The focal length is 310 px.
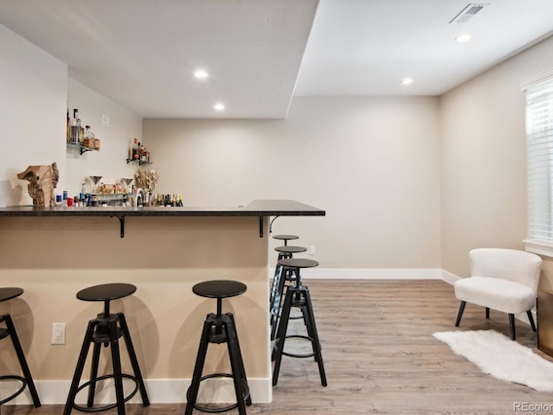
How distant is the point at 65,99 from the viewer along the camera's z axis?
8.15 feet

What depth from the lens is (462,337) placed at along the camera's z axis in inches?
108

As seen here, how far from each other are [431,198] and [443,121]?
1101mm

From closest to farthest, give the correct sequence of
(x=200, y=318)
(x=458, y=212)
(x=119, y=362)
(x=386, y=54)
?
(x=119, y=362) < (x=200, y=318) < (x=386, y=54) < (x=458, y=212)

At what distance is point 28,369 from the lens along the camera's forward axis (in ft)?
5.60

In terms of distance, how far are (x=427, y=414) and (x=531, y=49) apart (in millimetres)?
3350

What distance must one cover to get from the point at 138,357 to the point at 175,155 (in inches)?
131

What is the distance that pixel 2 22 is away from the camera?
188cm

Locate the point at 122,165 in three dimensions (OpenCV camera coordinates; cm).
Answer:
(-198, -54, 388)

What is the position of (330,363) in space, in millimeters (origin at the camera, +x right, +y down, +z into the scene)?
(395, 1154, 2297)

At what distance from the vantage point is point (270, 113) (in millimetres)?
4281

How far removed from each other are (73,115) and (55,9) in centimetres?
121

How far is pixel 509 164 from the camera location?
3.33 meters

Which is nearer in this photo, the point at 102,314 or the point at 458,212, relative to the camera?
the point at 102,314

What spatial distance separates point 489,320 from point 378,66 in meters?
2.86

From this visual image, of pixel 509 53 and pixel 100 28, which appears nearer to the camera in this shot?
pixel 100 28

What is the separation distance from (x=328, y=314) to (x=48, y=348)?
2396mm

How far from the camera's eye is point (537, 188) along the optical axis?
3.02 metres

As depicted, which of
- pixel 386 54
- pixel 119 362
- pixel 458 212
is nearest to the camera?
pixel 119 362

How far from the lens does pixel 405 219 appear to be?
15.1ft

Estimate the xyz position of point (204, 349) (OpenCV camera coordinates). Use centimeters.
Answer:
(-37, 73, 157)

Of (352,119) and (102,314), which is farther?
(352,119)

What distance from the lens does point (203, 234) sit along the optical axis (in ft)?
6.22
